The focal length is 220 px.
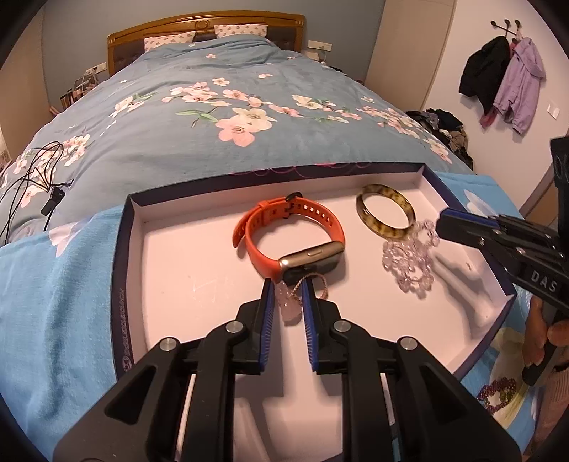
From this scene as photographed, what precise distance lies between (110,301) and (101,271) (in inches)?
2.25

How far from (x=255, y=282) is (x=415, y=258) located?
131 mm

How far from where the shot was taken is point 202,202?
15.3 centimetres

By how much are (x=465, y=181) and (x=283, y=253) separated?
1.176ft

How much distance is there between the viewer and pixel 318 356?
0.222 feet

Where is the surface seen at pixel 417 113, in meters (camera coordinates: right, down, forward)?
(0.992, -0.880, 1.279)

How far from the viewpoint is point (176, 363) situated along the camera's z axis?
2.32 inches

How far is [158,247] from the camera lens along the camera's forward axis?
0.14 meters

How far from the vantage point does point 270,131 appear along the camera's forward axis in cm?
37.4

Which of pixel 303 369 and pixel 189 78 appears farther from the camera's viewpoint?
pixel 189 78

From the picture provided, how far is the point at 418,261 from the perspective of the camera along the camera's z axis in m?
0.16

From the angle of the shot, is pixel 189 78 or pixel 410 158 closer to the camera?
pixel 410 158

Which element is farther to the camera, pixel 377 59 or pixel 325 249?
pixel 377 59

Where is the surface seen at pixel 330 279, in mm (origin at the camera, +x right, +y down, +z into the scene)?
(29, 34, 143)

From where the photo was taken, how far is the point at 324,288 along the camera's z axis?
0.447ft

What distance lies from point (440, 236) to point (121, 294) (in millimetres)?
212

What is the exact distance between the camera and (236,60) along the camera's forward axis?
1020 millimetres

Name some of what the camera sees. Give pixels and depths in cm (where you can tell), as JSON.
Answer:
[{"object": "shallow white tray", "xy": [177, 256], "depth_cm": 13.7}, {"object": "purple bead bracelet", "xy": [498, 392]}, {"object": "clear crystal bead bracelet", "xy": [409, 264]}, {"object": "mottled brown bangle", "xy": [384, 213]}, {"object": "pink pendant chain bracelet", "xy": [288, 305]}, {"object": "floral blue duvet", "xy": [213, 142], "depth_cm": 32.3}]
